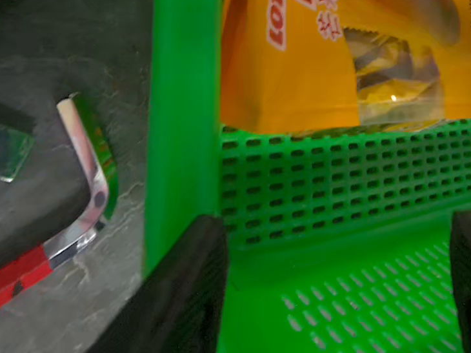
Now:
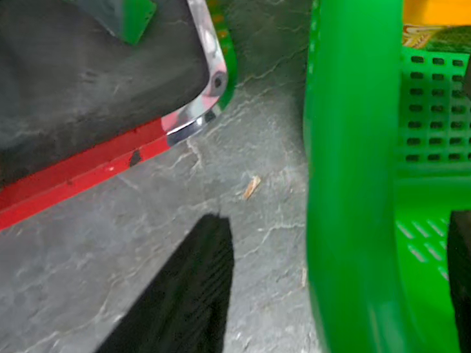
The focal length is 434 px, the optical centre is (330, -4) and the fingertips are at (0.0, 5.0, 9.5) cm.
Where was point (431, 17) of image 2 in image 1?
[266, 128]
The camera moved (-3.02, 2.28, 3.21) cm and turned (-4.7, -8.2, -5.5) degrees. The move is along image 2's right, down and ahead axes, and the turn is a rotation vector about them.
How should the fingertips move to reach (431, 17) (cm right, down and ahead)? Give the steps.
In image 1: (266, 128)
Lens distortion: small
Corrected for the turn = (266, 128) rotated by (4.7, 8.2, 5.5) degrees = (319, 85)
Shift in x = 319 - 431 = -112 px
Pixels from centre = 319 - 330 = -11 px
Depth = (focal length × move right - pixels from centre × move ahead) / shift = (434 × (-3.02) - (-11) × 3.21) / (-112) = (-1310.68 - (-35.31)) / (-112) = -1275.37 / (-112) = 11.4 cm
Right of the camera = (x - centre x) × depth / focal length = (431 - 330) × 11.4 / 434 = 2.7 cm
Down from the camera = (y - centre y) × depth / focal length = (17 - (-4)) × 11.4 / 434 = 0.6 cm
Offset = (right, down, depth) - fingertips = (2.7, 0.6, 11.4) - (0.0, 5.0, 9.5) = (2.7, -4.4, 1.9) cm
Between the fingers? no
